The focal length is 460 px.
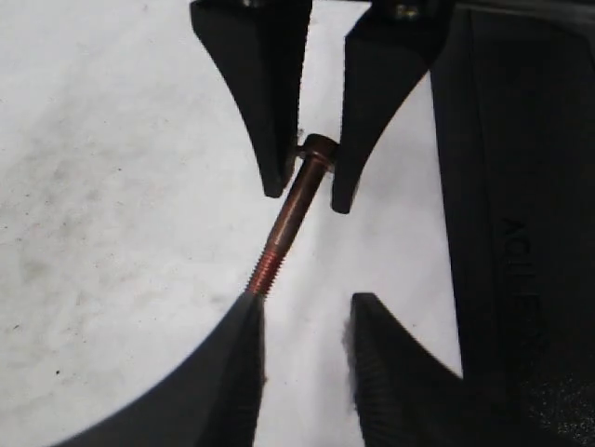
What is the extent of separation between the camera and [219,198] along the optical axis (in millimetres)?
283

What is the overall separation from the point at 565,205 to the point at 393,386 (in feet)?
0.59

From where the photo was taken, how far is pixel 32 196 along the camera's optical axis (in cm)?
32.6

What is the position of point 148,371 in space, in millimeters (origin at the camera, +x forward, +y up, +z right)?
(232, -84, -75)

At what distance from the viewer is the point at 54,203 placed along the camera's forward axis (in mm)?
317

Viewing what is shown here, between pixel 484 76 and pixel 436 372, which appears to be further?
pixel 484 76

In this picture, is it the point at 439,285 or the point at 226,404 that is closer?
the point at 226,404

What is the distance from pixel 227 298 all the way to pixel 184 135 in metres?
0.13

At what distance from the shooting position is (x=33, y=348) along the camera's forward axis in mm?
256

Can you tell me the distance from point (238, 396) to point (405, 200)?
0.18m

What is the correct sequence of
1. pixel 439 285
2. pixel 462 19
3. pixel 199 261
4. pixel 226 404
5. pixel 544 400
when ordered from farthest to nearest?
pixel 462 19
pixel 199 261
pixel 439 285
pixel 544 400
pixel 226 404

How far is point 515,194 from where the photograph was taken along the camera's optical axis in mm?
225

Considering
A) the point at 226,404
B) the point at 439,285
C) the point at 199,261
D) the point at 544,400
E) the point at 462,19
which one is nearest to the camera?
the point at 226,404

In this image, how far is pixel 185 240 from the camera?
271 mm

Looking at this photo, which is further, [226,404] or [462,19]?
[462,19]

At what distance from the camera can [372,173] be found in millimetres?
263

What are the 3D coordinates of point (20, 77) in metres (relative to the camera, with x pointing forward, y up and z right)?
(0.420, 0.114, -0.251)

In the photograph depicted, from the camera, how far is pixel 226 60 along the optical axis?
0.425 ft

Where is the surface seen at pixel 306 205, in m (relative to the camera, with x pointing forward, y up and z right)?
(0.161, -0.001, 0.003)

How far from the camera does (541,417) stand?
173 millimetres

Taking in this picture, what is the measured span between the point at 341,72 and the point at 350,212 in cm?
11.6

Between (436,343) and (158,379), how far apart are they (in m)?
0.13

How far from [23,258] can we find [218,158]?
13.8 centimetres
